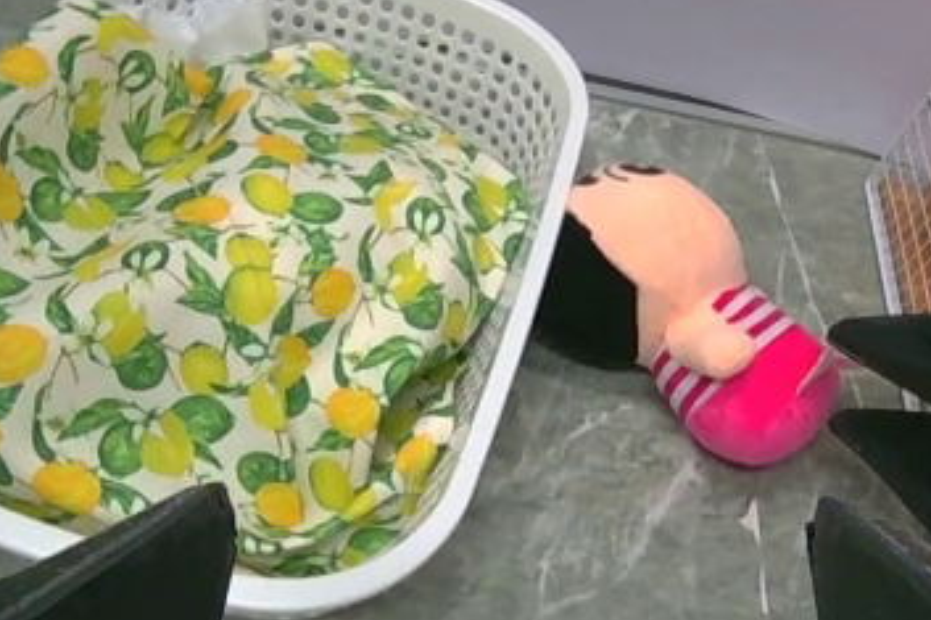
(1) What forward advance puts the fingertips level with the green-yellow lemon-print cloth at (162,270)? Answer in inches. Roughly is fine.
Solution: 8 in
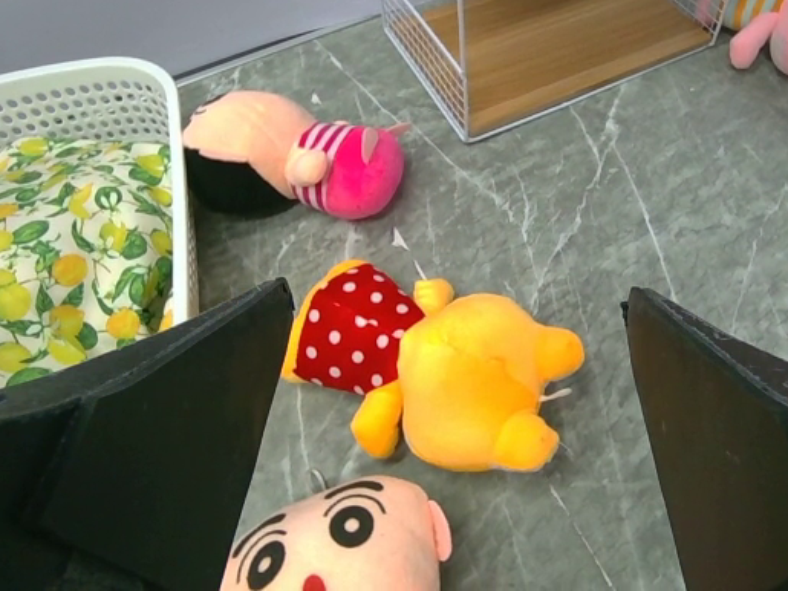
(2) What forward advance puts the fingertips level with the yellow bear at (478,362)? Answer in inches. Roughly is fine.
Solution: 3 in
